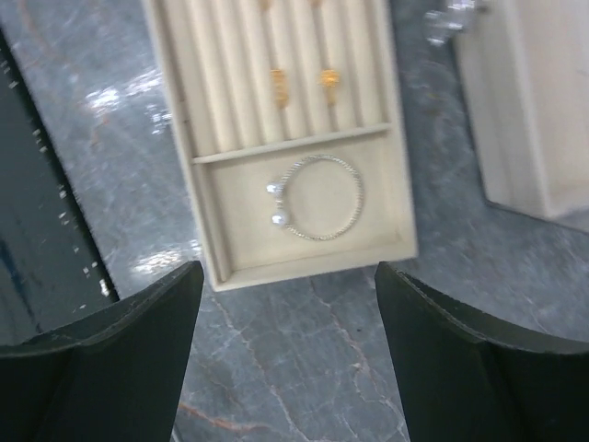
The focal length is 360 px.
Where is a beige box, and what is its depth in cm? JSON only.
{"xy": [240, 137], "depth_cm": 22.8}
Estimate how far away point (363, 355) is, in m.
0.271
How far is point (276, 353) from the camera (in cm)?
27.1
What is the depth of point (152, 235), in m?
0.255
